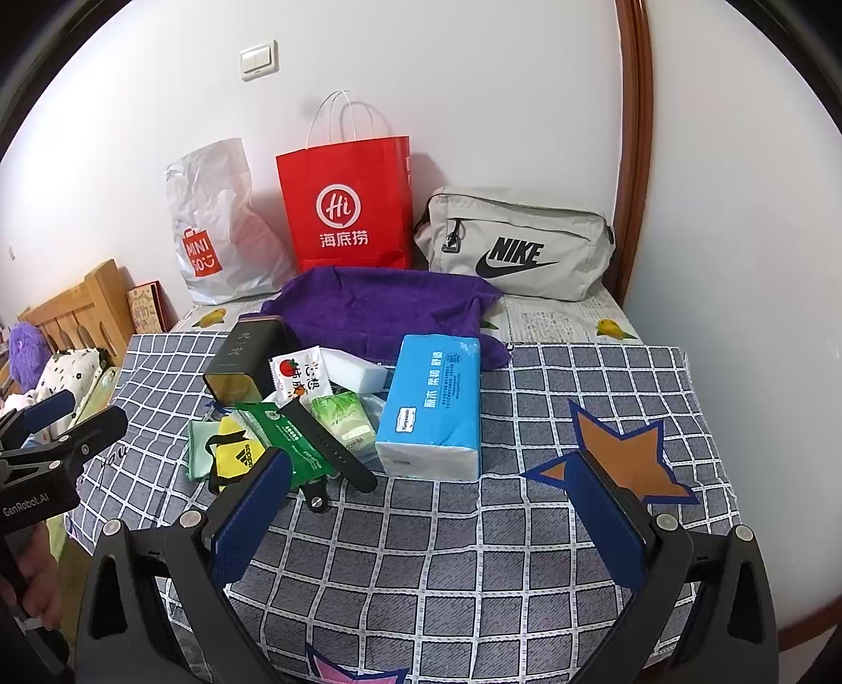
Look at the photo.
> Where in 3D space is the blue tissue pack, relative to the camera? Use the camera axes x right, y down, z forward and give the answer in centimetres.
(0.0, 6.3, 26.7)
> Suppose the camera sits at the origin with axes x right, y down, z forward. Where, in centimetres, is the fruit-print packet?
(-14.5, 1.8, 34.6)
